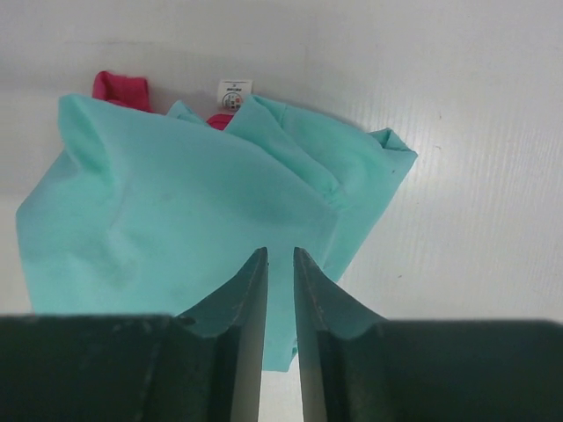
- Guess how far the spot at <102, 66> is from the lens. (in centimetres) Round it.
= 27
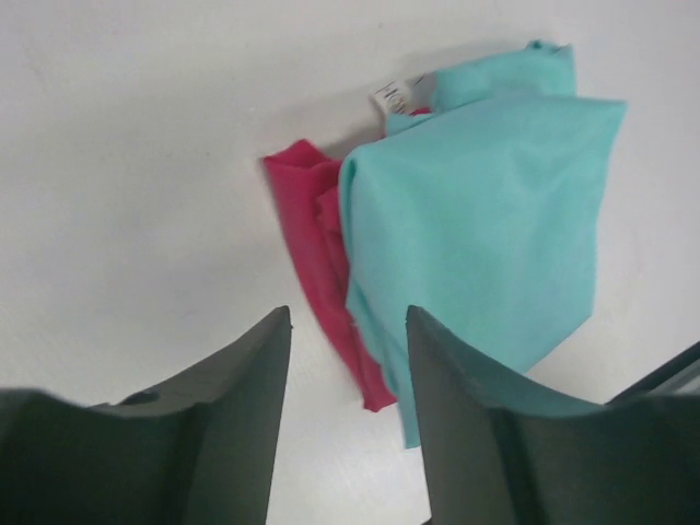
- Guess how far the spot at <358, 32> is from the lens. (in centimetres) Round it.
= 29
